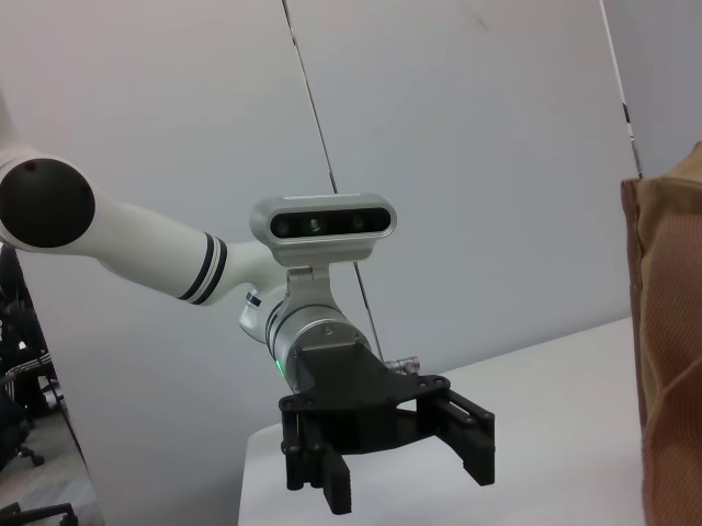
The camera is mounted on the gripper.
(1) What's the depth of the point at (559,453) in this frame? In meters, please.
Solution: About 0.565 m from the camera.
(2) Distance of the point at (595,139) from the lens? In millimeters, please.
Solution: I'd estimate 887 mm.
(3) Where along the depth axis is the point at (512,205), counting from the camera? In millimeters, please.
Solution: Depth: 881 mm.
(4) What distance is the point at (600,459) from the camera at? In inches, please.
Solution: Roughly 21.1 in from the viewpoint.
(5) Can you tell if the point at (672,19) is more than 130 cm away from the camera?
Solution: No
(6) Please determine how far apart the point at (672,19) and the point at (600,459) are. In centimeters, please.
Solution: Approximately 52.7 cm.
